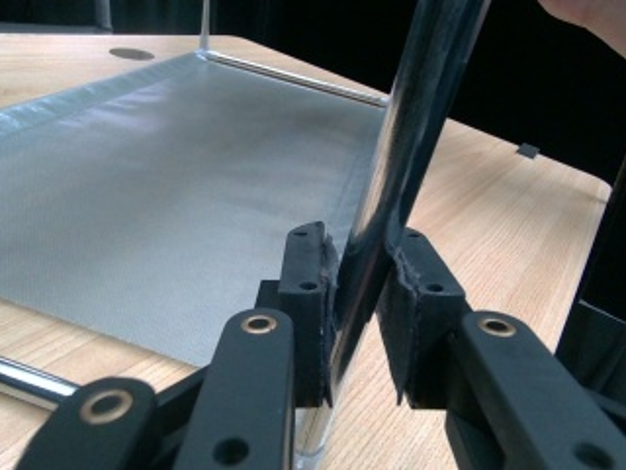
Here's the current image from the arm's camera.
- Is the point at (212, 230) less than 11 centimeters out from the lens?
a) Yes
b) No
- b
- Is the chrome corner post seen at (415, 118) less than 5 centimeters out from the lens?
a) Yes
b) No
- b
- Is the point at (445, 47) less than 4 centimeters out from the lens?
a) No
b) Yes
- a
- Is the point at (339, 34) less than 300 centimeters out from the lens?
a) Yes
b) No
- a
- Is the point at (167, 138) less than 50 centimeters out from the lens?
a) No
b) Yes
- b
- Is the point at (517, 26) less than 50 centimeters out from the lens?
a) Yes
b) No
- b
